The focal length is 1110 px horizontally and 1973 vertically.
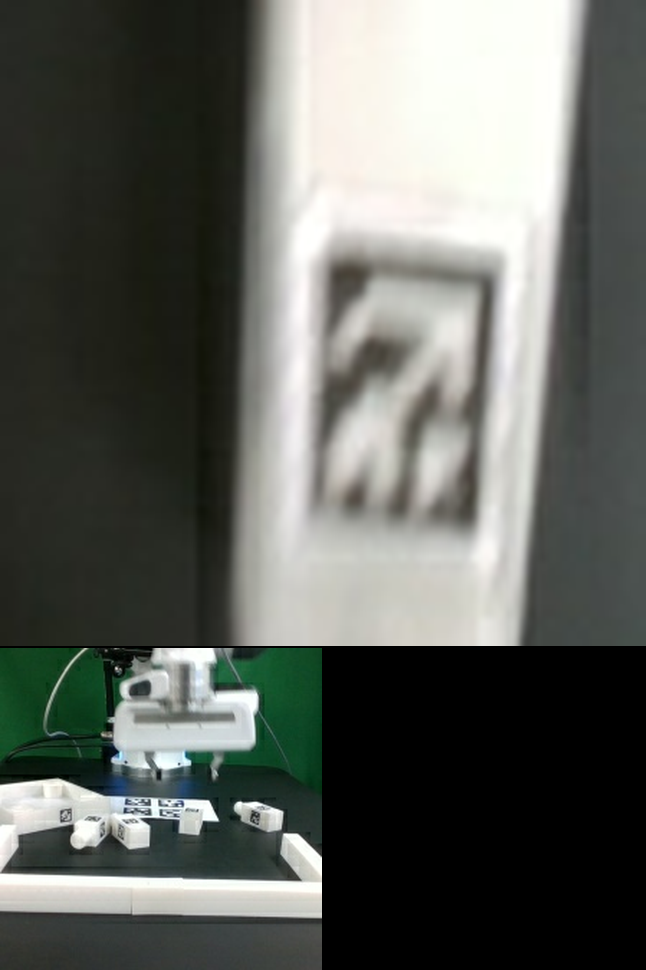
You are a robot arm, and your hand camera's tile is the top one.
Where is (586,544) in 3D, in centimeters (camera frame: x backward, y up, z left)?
(-16.6, -1.8, -3.8)

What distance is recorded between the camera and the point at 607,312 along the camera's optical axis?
0.516 ft

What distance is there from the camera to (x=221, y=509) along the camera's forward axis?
6.18 inches

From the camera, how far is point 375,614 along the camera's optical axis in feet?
0.422

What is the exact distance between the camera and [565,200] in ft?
0.501

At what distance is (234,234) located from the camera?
0.485 feet

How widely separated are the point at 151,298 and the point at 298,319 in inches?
1.40

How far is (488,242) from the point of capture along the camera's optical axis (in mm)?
120

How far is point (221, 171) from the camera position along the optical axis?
0.477ft

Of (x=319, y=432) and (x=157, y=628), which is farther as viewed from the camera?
(x=157, y=628)

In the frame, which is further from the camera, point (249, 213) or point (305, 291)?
point (249, 213)

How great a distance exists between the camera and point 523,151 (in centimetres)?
11.7

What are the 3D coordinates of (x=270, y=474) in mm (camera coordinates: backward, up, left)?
(-124, -9, 6)

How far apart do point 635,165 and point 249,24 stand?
0.054 meters

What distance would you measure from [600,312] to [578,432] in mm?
11

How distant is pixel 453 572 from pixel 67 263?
0.056 metres

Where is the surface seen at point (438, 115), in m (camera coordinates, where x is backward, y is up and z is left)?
(-0.115, 0.012, -0.012)

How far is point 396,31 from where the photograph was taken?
113 mm

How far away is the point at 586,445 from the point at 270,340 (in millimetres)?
59

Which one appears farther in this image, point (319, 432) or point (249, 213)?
point (249, 213)
